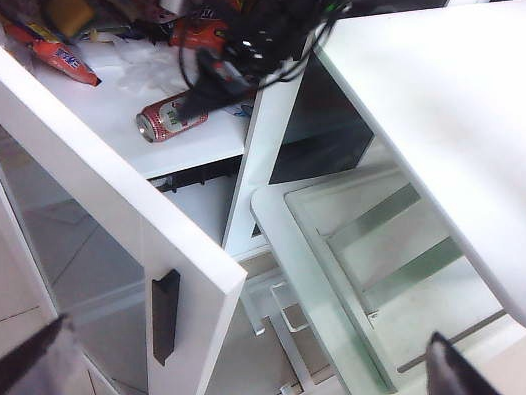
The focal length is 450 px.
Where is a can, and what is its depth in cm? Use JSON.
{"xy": [159, 122], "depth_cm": 75.2}
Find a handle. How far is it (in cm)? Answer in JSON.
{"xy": [166, 287], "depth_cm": 26.3}
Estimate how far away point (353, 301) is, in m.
0.790
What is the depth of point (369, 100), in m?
0.543
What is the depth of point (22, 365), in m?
0.079
